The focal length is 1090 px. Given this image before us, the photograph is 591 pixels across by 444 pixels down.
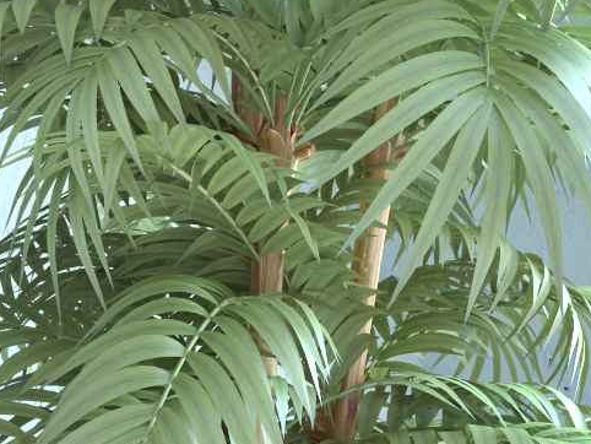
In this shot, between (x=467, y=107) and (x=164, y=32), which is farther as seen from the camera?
(x=164, y=32)

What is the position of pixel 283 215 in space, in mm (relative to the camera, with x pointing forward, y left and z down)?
(784, 9, -5)

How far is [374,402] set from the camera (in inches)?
36.4

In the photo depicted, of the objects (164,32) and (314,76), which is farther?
(314,76)

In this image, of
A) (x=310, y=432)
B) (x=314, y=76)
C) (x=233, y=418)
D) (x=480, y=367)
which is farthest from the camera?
(x=480, y=367)

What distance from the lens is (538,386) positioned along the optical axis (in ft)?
7.55

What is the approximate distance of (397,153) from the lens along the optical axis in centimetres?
89

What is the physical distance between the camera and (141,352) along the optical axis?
65cm

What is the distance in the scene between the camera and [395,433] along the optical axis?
0.83 meters

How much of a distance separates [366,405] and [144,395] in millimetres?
252

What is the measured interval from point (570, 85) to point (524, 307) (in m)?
0.54

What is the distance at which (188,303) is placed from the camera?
697 millimetres

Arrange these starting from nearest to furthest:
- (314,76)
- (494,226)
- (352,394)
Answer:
(494,226)
(314,76)
(352,394)

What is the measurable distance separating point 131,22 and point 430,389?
0.37 m

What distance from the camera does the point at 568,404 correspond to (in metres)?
0.89

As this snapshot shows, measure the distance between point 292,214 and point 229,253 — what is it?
143mm

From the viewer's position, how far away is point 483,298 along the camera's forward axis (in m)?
1.07

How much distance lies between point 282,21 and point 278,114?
7 centimetres

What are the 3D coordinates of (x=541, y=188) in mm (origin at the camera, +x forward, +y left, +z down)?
(489, -106, -15)

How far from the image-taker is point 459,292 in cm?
107

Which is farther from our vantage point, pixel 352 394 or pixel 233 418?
pixel 352 394

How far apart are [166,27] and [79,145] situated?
93mm

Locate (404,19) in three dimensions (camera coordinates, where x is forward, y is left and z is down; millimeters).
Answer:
(559, -54, -102)
